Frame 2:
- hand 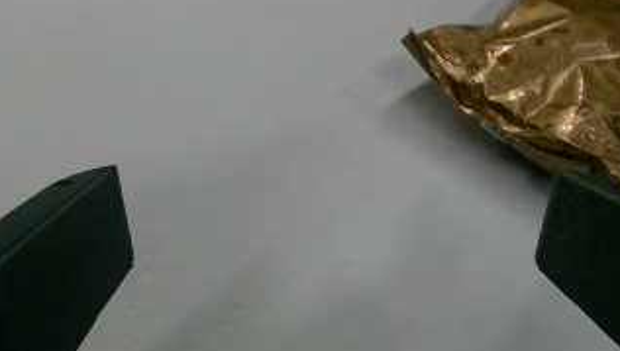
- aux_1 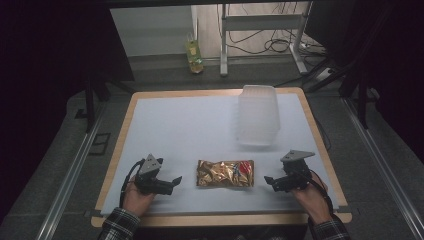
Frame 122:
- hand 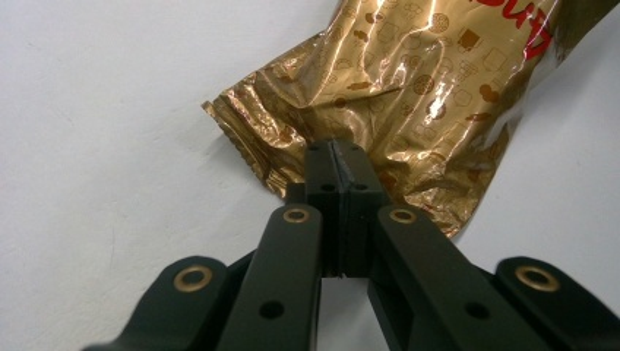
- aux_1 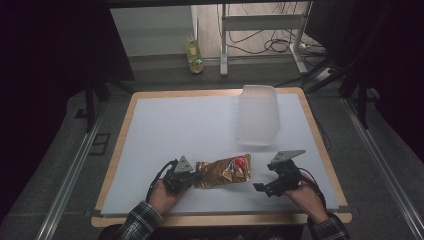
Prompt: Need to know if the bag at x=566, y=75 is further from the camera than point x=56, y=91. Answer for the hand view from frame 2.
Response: No.

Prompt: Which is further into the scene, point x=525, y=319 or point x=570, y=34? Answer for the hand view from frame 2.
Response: Point x=570, y=34.

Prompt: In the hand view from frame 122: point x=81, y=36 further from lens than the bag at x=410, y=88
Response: Yes.

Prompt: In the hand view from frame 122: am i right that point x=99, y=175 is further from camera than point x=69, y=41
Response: No.

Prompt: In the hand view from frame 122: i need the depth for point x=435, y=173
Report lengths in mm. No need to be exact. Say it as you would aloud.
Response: Ninety-eight millimetres.

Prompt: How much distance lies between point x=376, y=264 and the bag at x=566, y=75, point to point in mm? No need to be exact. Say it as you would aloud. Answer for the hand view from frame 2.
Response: Ninety-seven millimetres.

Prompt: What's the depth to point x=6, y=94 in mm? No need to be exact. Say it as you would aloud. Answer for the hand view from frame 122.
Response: One hundred twenty-eight millimetres.

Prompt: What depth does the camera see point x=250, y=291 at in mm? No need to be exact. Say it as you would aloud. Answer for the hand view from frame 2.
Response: One hundred twenty-seven millimetres.

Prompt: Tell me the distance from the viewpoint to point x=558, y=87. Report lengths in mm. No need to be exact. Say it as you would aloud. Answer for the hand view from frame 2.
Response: One hundred fifty-two millimetres.

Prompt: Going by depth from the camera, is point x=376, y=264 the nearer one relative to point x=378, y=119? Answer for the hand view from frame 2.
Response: Yes.

